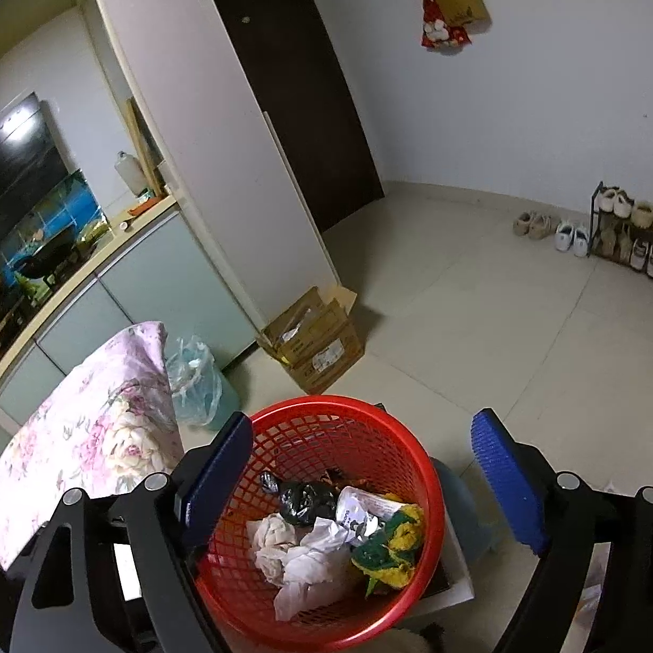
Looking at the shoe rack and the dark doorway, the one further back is the dark doorway.
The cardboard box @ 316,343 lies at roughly one thousand fifty-nine millimetres from the camera.
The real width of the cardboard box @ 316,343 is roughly three hundred seven millimetres.
